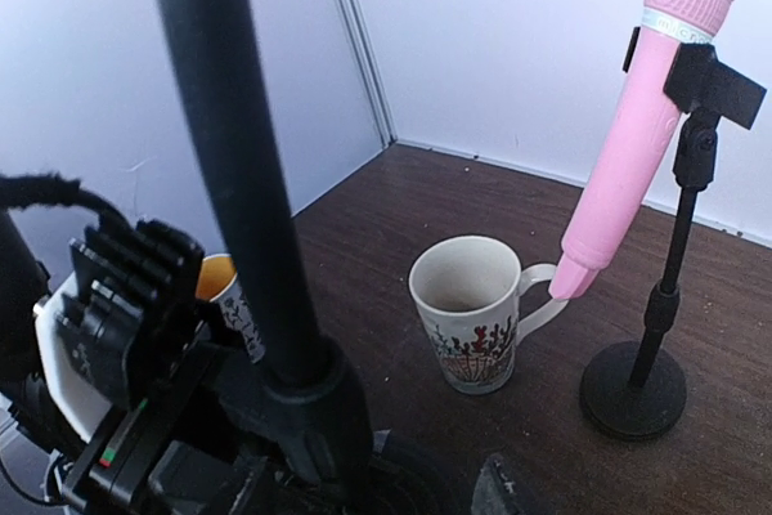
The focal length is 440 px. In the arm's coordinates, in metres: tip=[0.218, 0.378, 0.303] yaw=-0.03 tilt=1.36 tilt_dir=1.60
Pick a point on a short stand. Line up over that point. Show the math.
Short stand: at (633, 385)
Going straight down, the gripper lands: below the image
Error right in the image ≈ 0.179 m
Error up in the image ≈ 0.154 m
Image right, in the arm's axes = (cos(yaw), sin(yaw)) = (cos(-0.03), sin(-0.03)) = (1.000, -0.030)
Image up, in the arm's axes = (-sin(yaw), cos(yaw)) = (0.030, 1.000)
Move = error right × image right + error up × image up = 0.179 × (1.000, -0.030) + 0.154 × (0.030, 1.000) = (0.184, 0.149) m
Target = tip + move = (0.218, 0.378) + (0.184, 0.149) = (0.402, 0.527) m
Length of the move = √(0.184² + 0.149²) = 0.237 m
Lined up before the move (within 0.02 m)? 0.237 ≥ 0.02, so no
